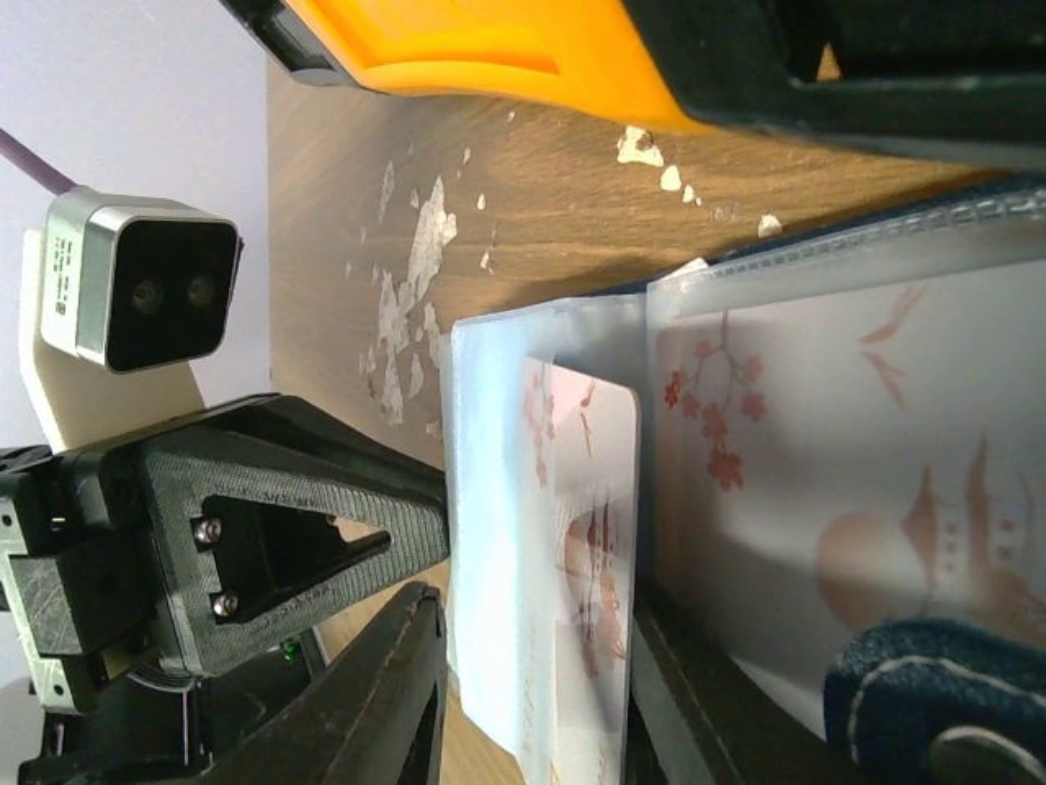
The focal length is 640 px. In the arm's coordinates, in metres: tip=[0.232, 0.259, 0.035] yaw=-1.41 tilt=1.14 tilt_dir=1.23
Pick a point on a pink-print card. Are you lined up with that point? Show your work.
Pink-print card: at (579, 421)
Where the gripper would land if lowered vertically: (584, 604)
Offset right in the picture ≈ -0.002 m
Offset up in the picture ≈ 0.029 m
Picture right, in the arm's axes = (cos(yaw), sin(yaw)) = (cos(-1.41), sin(-1.41)) = (0.160, -0.987)
Picture up, in the arm's axes = (-sin(yaw), cos(yaw)) = (0.987, 0.160)
Move = offset right × picture right + offset up × picture up = -0.002 × (0.160, -0.987) + 0.029 × (0.987, 0.160) = (0.028, 0.007) m
Target = tip + move = (0.232, 0.259) + (0.028, 0.007) = (0.260, 0.266) m
Length of the move = √(0.028² + 0.007²) = 0.029 m
Lined up (within 0.02 m)? 0.029 ≥ 0.02, so no
